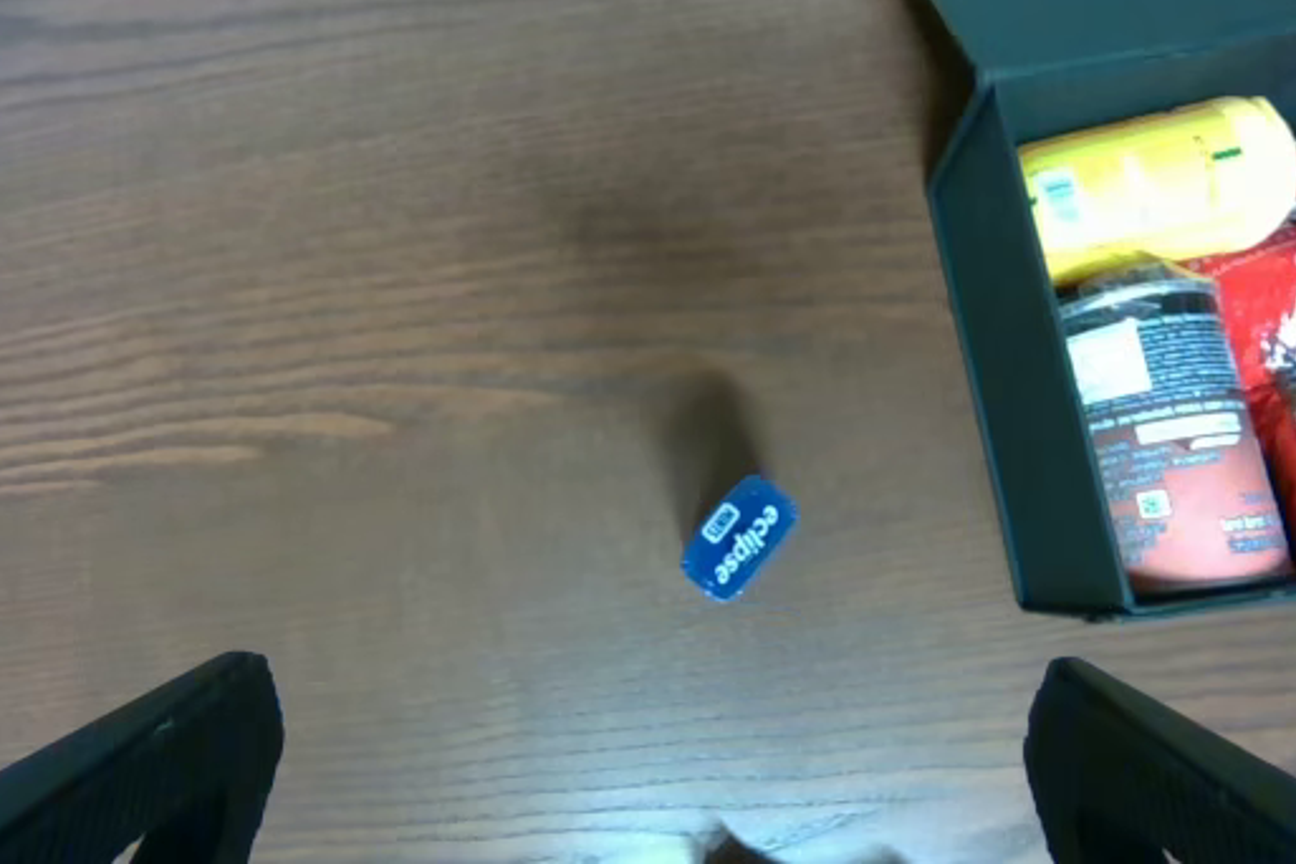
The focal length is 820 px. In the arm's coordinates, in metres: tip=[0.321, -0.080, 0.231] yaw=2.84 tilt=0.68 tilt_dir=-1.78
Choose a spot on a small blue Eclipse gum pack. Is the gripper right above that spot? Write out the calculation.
Small blue Eclipse gum pack: pixel (736, 539)
Spot straight below the gripper: (682, 626)
Gap right in the image ≈ 0.018 m
Gap up in the image ≈ 0.030 m
Image right, in the arm's axes = (cos(yaw), sin(yaw)) = (cos(2.84), sin(2.84)) = (-0.955, 0.297)
Image up, in the arm's axes = (-sin(yaw), cos(yaw)) = (-0.297, -0.955)
Move = gap right × image right + gap up × image up = 0.018 × (-0.955, 0.297) + 0.030 × (-0.297, -0.955) = (-0.026, -0.023) m
Goal = tip + move = (0.321, -0.080) + (-0.026, -0.023) = (0.295, -0.103) m
Distance to move = √((-0.026)² + (-0.023)²) = 0.035 m
Lined up (within 0.02 m)? 0.035 ≥ 0.02, so no
